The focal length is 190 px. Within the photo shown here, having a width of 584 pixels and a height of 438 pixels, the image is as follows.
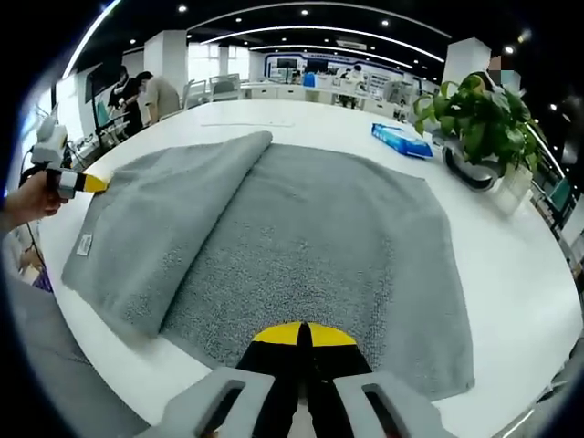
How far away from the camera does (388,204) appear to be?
0.217 m

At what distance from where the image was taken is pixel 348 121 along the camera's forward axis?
1.847 feet

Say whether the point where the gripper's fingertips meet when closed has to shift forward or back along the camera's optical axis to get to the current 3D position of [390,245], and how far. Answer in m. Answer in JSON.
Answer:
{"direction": "forward", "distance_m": 0.043}

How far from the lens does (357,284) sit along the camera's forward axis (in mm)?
141

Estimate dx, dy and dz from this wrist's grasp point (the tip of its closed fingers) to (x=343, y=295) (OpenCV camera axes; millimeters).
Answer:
(20, -11, 7)

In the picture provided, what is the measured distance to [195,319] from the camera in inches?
4.37

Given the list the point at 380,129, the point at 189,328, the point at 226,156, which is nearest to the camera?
the point at 189,328

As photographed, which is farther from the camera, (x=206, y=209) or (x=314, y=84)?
(x=314, y=84)

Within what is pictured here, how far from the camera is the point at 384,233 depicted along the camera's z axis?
182mm

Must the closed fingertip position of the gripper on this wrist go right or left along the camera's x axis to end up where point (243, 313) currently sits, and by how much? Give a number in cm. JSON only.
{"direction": "left", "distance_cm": 5.1}

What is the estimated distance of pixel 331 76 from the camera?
2278mm

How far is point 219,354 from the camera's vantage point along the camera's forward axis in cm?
9.7

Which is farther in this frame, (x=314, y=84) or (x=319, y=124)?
(x=314, y=84)

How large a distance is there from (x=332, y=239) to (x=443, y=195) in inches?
10.06

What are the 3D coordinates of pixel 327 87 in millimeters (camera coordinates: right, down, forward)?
(409, -2338, 2391)

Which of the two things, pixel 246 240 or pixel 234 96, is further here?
pixel 234 96

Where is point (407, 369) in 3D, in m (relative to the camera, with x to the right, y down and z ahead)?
(0.071, 0.091, 0.092)

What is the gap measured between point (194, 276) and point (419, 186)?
32.6 cm

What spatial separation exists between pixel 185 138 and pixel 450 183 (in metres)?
0.642

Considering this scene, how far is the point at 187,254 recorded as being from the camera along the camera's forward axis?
5.47 inches

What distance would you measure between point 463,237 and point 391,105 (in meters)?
2.688

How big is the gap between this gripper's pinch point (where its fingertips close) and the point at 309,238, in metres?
0.067

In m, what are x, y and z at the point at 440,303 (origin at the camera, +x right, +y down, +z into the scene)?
(0.119, 0.059, 0.126)

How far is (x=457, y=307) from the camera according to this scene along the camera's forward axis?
122mm

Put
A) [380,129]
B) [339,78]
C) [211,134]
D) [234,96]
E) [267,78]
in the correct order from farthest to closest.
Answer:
[267,78]
[339,78]
[234,96]
[380,129]
[211,134]

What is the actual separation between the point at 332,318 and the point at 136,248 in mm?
180

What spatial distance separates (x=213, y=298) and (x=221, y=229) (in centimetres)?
7.1
